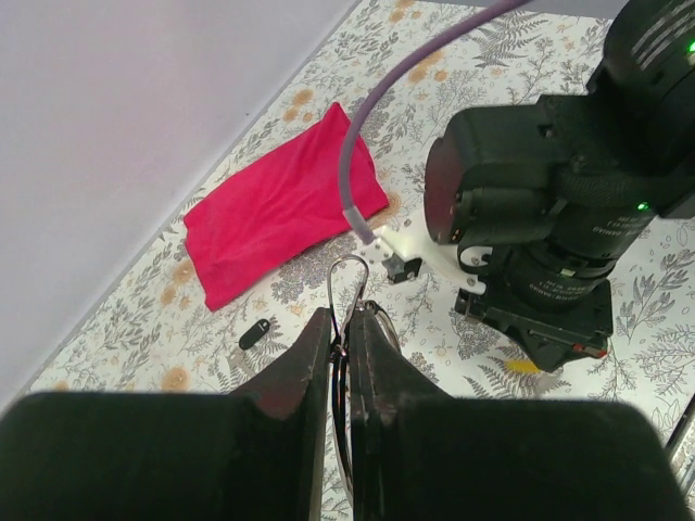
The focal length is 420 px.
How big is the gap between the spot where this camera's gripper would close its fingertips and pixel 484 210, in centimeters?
9.5

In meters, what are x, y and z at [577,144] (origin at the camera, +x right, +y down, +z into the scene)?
(0.101, -0.054, 0.186)

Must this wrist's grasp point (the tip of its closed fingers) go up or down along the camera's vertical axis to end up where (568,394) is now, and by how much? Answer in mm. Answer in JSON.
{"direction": "down", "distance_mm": 98}

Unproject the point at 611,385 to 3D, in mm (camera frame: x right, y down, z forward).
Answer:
(234, 107, 374)

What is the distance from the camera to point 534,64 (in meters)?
0.574

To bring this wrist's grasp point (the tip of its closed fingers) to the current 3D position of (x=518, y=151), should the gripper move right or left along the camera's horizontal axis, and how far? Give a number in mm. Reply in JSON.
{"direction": "right", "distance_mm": 77}

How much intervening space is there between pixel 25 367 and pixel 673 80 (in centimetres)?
85.4

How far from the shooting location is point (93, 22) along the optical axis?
0.543 metres

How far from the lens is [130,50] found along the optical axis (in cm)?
58.7

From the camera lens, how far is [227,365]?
0.536 meters

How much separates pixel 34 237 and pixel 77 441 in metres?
0.718

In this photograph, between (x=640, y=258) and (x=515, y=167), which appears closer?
(x=515, y=167)

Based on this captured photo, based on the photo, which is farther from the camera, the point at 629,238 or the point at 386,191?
the point at 386,191

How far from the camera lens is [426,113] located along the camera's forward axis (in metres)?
0.606

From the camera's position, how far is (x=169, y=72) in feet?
2.092

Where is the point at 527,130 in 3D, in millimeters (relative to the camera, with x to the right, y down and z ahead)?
(80, -61, 190)

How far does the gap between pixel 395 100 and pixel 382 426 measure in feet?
2.171

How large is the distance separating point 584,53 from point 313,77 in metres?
0.427

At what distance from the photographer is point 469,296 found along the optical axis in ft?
0.971

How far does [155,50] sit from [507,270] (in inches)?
23.64

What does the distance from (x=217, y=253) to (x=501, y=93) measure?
0.450 metres

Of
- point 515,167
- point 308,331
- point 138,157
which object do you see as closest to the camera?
point 308,331

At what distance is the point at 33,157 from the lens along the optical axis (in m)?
0.559

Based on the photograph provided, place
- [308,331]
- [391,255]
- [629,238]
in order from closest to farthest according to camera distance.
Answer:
[308,331] < [629,238] < [391,255]

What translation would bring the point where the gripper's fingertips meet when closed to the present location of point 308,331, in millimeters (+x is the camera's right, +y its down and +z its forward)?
(-8, -1, -33)

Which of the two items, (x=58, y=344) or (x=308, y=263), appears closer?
(x=308, y=263)

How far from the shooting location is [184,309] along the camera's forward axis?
60.7cm
